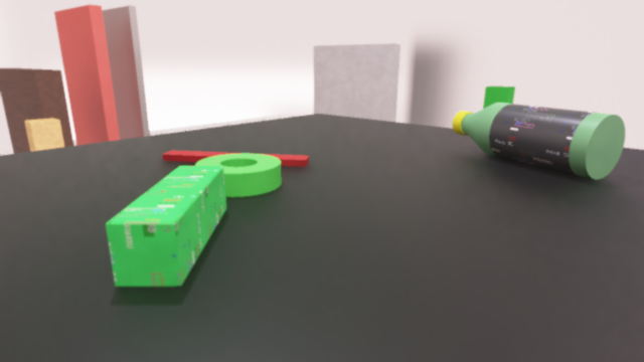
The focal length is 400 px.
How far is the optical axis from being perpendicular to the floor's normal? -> 17°
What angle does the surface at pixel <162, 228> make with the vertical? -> 2°
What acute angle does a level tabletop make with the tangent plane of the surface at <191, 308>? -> 0°
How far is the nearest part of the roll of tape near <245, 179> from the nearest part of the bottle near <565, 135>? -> 9.4 inches
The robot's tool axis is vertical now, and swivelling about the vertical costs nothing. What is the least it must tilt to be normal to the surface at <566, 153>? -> 78°
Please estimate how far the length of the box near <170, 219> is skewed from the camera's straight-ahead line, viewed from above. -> 2°
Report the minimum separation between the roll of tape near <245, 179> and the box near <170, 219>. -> 1.1 inches
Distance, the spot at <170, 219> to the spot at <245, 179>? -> 5.2 inches
